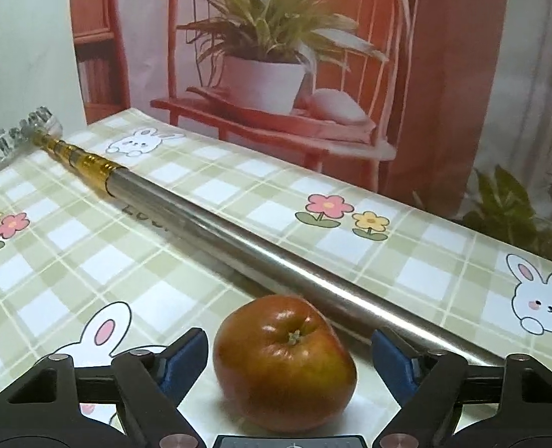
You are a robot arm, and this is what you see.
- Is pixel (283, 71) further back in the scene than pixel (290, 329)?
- Yes.
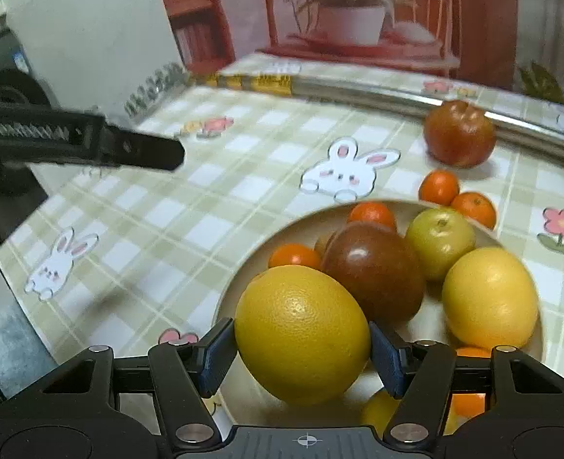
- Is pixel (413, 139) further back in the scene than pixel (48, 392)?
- Yes.
